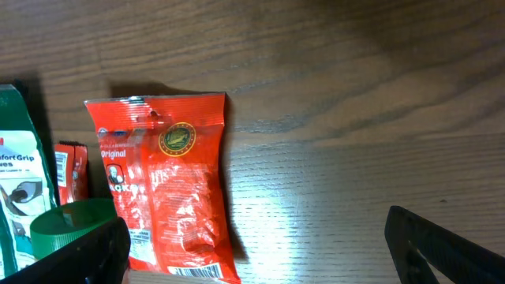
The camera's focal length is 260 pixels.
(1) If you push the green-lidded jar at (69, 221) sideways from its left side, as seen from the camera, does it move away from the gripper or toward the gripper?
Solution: Toward the gripper
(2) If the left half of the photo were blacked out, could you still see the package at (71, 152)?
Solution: No
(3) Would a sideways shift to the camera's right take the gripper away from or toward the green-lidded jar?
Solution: Away from
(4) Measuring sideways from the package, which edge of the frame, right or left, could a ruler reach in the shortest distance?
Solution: Left
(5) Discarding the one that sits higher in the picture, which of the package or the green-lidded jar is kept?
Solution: The green-lidded jar
